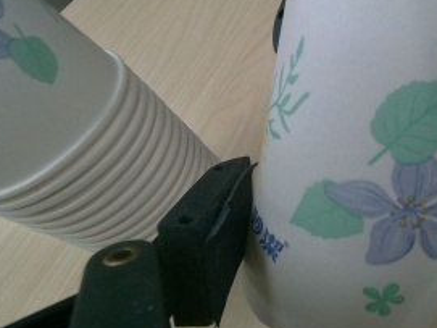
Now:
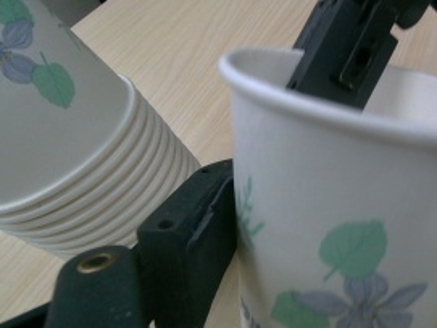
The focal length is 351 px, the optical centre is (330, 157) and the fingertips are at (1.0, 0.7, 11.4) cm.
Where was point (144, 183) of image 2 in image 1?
[143, 160]
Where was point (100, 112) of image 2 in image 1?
[89, 87]
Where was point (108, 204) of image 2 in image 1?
[108, 184]
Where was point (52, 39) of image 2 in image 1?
[25, 10]
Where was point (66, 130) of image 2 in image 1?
[55, 107]
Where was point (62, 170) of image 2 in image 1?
[55, 150]
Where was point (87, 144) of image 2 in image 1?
[79, 122]
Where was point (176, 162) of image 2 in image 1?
[176, 139]
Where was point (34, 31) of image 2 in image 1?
[5, 2]
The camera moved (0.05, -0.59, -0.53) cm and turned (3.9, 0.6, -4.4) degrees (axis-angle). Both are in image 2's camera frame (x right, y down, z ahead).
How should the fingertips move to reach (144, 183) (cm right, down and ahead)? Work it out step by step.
Same point in image 1: (143, 160)
Lens distortion: small
Without the rotation = (143, 160) rotated by (-3.9, -0.6, 4.4) degrees = (137, 169)
Disparity in y = 169 - 183 = -14 px
Pixels from centre = 169 - 157 = 12 px
Depth = (focal length * move down - pixels from centre * move ahead) / disparity = (351 * (-0.59) - 12 * (-0.53)) / (-14) = (-207.09 - (-6.36)) / (-14) = -200.73 / (-14) = 14.3 cm
Right of the camera = (x - centre x) * depth / focal length = (144 - 330) * 14.3 / 351 = -7.6 cm
Down from the camera = (y - centre y) * depth / focal length = (183 - 157) * 14.3 / 351 = 1.1 cm
Offset = (right, down, depth) - fingertips = (-7.6, 1.1, 14.3) - (1.0, 0.7, 11.4) = (-8.6, 0.4, 2.9) cm
If I closed now, would that point be between the fingertips? no
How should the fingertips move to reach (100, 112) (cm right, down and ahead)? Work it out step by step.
Same point in image 1: (89, 87)
Lens distortion: small
Without the rotation = (89, 87) rotated by (-3.9, -0.6, 4.4) degrees = (92, 93)
Disparity in y = 93 - 112 = -19 px
Pixels from centre = 93 - 157 = -64 px
Depth = (focal length * move down - pixels from centre * move ahead) / disparity = (351 * (-0.59) - (-64) * (-0.53)) / (-19) = (-207.09 - 33.92) / (-19) = -241.01 / (-19) = 12.7 cm
Right of the camera = (x - centre x) * depth / focal length = (100 - 330) * 12.7 / 351 = -8.3 cm
Down from the camera = (y - centre y) * depth / focal length = (112 - 157) * 12.7 / 351 = -1.6 cm
Offset = (right, down, depth) - fingertips = (-8.3, -1.6, 12.7) - (1.0, 0.7, 11.4) = (-9.3, -2.3, 1.3) cm
If I closed now, would that point be between the fingertips? no
